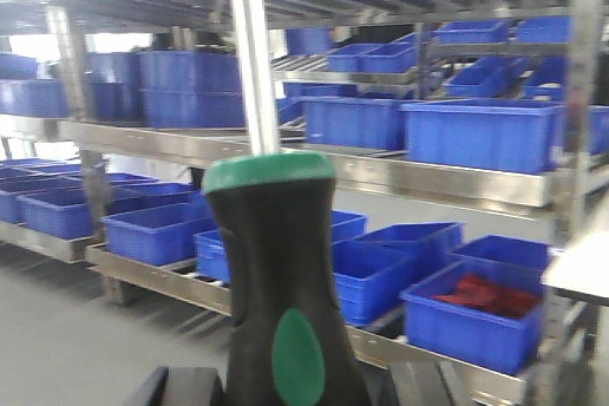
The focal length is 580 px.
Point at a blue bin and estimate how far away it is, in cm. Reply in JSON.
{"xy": [496, 342], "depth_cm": 150.0}
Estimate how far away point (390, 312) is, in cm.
186.9
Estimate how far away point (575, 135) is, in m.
1.319
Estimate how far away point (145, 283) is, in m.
2.273
